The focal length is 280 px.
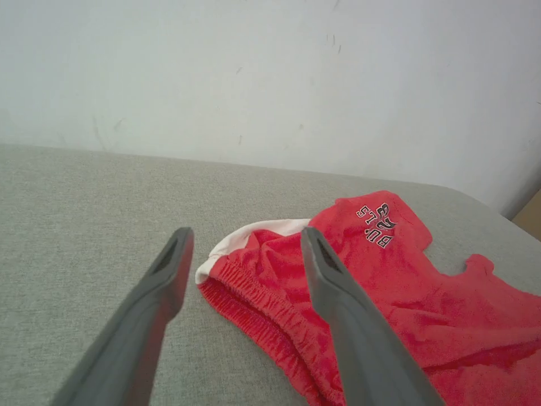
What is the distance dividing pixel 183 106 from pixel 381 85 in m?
0.406

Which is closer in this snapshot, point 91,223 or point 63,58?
point 91,223

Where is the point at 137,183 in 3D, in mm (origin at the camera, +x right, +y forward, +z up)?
(-151, 308, 22)

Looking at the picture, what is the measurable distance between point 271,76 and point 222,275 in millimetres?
428

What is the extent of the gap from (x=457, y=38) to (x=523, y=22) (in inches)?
6.46

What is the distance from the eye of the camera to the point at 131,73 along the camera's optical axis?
0.438 metres

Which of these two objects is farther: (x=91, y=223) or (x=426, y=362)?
(x=91, y=223)

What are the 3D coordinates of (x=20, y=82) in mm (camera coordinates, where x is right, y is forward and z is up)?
(-392, 399, 190)

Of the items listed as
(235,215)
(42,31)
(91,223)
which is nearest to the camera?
(91,223)

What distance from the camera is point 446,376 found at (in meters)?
0.205

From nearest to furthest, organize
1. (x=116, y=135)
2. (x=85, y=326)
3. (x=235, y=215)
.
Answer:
1. (x=85, y=326)
2. (x=235, y=215)
3. (x=116, y=135)

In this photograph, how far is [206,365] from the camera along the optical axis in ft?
0.555

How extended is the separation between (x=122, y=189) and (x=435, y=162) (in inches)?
30.53

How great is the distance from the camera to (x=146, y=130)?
0.502 meters

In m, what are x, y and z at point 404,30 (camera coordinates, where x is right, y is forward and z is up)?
(0.256, 0.525, 0.330)

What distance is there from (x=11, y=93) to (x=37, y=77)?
0.052 meters

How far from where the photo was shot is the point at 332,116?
0.596m

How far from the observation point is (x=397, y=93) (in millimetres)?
605

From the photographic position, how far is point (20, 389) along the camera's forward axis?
132 millimetres

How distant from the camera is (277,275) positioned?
0.220 meters

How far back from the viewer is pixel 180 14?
41.1 centimetres

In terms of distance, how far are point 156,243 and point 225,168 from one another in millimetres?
189

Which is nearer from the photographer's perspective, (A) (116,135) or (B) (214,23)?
(B) (214,23)
